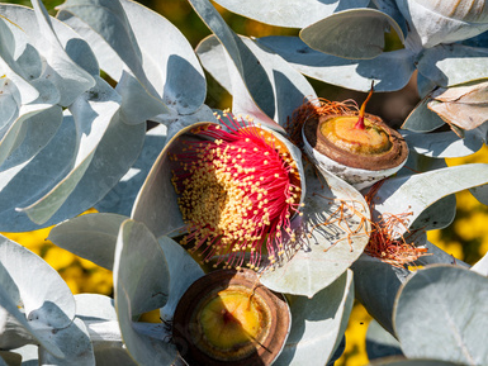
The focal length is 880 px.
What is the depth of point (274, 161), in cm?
51.4
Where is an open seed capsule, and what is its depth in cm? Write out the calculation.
Location: (355, 147)
Endpoints: (303, 133), (406, 160)
Apparent span = √((406 − 303)² + (160 − 133)²) = 106 px
Real span ≈ 5.8 cm
Depth = focal length × real span ÷ apparent span = 880 × 5.8 ÷ 106 = 48.2 cm
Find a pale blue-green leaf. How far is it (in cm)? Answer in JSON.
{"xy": [0, 246], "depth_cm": 45.9}
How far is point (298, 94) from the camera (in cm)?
52.8
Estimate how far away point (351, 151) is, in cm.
47.6
